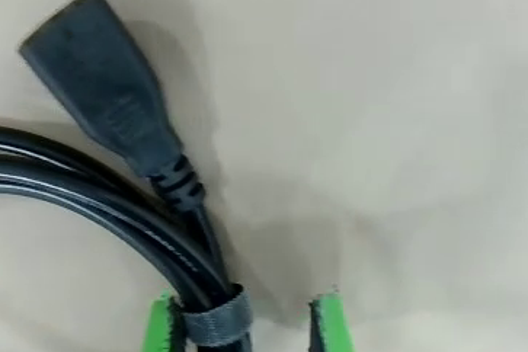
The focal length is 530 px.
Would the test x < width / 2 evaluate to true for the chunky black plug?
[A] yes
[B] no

A

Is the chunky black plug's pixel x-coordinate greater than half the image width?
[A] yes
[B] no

B

